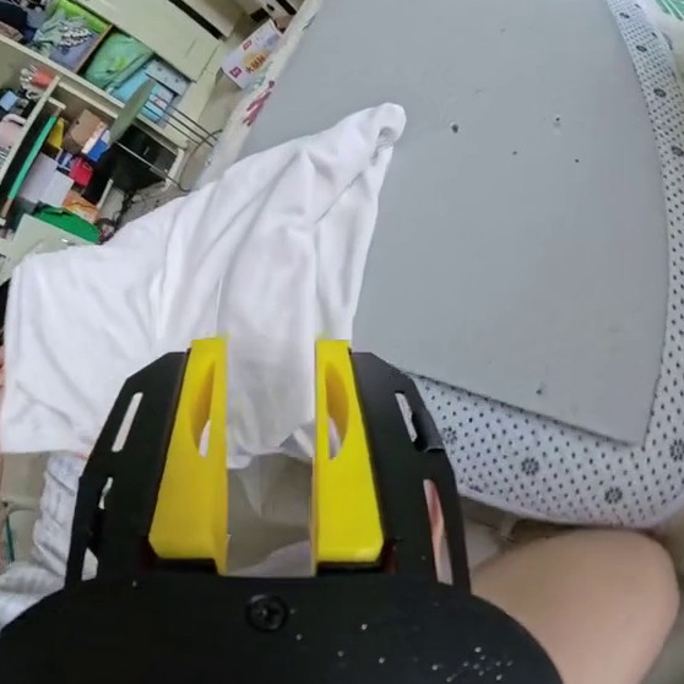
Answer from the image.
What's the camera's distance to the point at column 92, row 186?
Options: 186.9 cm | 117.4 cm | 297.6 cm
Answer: 186.9 cm
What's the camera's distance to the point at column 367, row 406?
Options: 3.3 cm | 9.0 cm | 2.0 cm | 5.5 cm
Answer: 9.0 cm
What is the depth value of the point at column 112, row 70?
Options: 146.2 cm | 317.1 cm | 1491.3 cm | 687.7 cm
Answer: 146.2 cm
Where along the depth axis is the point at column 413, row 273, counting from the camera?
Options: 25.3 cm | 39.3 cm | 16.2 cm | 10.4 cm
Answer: 25.3 cm
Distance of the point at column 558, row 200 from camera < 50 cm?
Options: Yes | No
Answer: Yes
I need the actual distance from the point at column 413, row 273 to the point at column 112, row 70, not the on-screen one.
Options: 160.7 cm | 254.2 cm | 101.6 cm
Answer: 254.2 cm
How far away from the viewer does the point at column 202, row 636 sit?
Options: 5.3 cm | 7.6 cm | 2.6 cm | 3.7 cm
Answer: 3.7 cm
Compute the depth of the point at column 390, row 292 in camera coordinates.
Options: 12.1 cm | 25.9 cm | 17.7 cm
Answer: 25.9 cm
